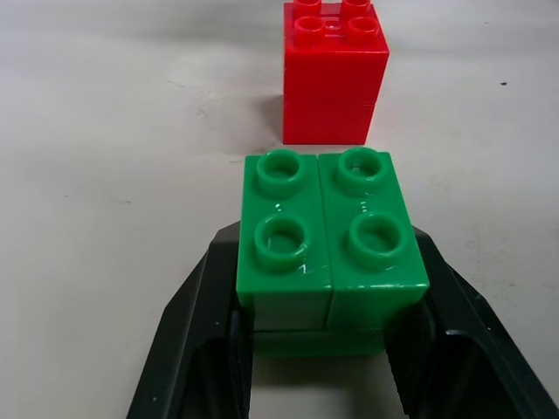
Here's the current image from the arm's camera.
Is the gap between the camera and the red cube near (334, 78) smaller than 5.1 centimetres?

No

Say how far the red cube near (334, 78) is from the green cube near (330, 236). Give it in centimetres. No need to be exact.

6 centimetres

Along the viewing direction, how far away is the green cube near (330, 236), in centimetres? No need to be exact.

7 centimetres

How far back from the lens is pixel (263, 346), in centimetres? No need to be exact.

8 centimetres

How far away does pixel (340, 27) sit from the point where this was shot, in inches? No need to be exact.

4 inches

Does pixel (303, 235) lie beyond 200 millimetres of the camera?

No

